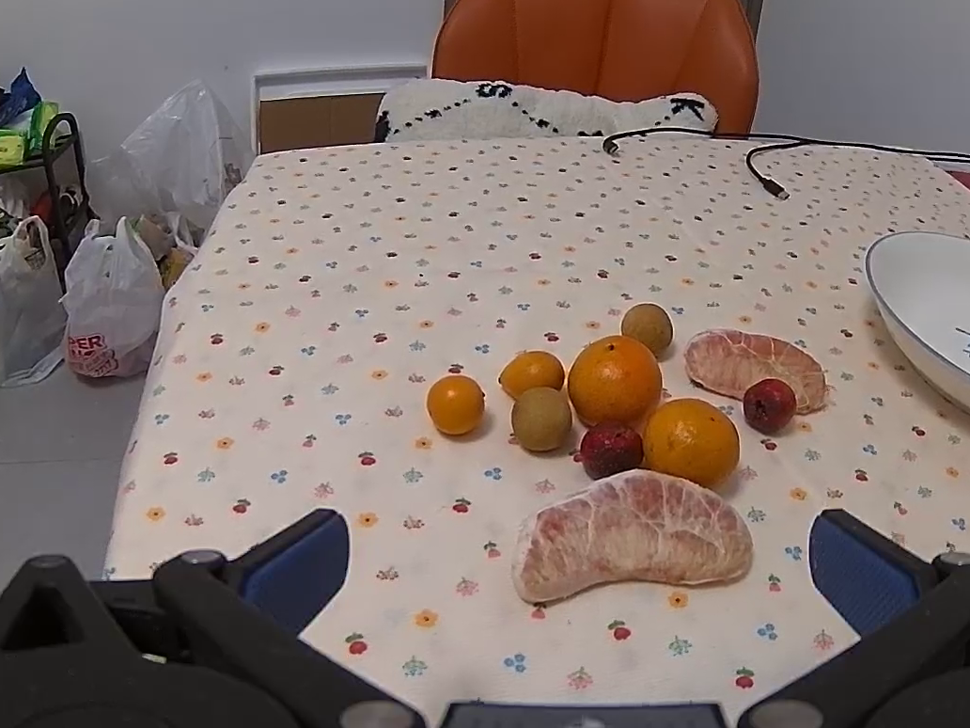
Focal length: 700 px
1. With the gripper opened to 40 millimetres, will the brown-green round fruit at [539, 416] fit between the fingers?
Yes
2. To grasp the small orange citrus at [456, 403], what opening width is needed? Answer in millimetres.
25
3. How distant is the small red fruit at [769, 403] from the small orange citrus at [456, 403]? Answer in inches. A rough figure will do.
5
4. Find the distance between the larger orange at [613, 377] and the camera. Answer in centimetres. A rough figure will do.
29
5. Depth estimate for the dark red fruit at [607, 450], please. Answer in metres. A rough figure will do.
0.27
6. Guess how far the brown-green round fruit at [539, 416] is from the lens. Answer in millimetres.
285
